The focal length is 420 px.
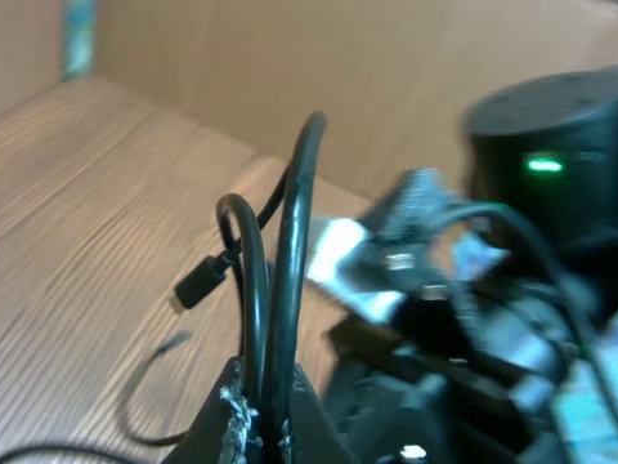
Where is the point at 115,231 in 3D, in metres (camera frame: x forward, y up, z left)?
(0.547, 0.001, 0.263)

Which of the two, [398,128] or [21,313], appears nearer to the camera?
[21,313]

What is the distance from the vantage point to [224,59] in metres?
0.723

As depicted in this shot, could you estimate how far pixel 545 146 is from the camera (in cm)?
16.3

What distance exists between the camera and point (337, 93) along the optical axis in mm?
717

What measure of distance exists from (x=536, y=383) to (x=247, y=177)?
64.5 cm

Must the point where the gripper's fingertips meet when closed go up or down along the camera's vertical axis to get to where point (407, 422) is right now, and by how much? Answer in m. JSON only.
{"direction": "down", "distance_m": 0.032}

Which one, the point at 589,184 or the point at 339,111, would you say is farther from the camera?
the point at 339,111

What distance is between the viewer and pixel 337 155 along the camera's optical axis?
787mm

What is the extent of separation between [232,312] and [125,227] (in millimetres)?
192

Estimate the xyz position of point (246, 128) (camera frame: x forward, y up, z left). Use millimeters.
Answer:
(794, 198, 121)

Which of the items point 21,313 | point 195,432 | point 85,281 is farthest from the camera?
point 85,281

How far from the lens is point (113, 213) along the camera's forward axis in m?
0.568

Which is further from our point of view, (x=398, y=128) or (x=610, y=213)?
(x=398, y=128)

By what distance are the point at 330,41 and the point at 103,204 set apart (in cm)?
42.9

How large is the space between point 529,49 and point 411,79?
164 millimetres

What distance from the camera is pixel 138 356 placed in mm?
444

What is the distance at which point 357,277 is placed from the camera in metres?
0.139

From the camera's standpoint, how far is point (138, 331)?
0.462 metres

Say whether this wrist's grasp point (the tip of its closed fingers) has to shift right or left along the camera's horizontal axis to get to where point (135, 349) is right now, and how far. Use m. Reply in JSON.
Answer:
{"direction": "left", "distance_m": 0.182}

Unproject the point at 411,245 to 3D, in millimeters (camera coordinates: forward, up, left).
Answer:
(147, -5, -35)

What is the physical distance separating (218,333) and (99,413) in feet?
0.510

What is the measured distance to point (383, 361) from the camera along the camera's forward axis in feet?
0.557

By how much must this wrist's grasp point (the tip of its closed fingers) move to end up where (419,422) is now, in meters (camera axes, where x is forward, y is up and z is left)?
(0.053, -0.032, -0.047)

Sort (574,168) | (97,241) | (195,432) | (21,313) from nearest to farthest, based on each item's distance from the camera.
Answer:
(195,432)
(574,168)
(21,313)
(97,241)

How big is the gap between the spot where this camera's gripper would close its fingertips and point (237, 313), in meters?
0.451

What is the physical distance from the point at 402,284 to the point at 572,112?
9.2 cm
